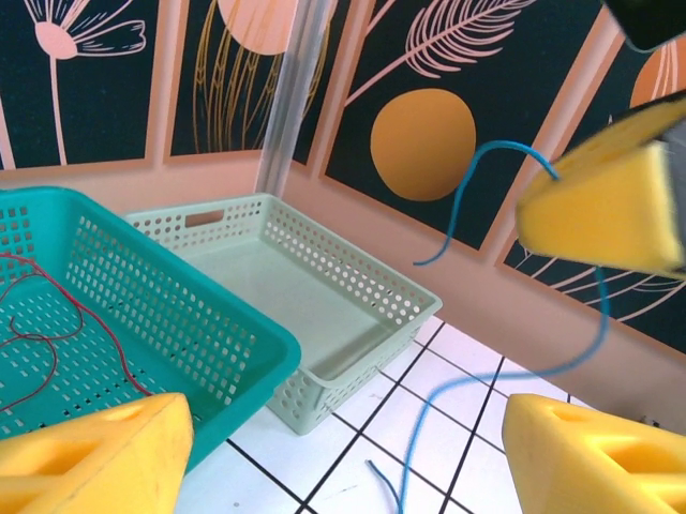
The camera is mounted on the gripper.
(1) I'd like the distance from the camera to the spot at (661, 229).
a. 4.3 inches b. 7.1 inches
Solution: a
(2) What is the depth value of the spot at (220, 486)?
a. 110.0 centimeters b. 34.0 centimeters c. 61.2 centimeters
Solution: b
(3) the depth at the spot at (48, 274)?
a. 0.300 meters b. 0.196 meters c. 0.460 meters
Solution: c
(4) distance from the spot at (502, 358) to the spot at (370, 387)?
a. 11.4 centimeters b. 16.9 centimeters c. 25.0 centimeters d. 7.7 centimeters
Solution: c
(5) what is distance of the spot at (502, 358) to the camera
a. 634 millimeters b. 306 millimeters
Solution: a
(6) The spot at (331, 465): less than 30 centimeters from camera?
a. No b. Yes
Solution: a
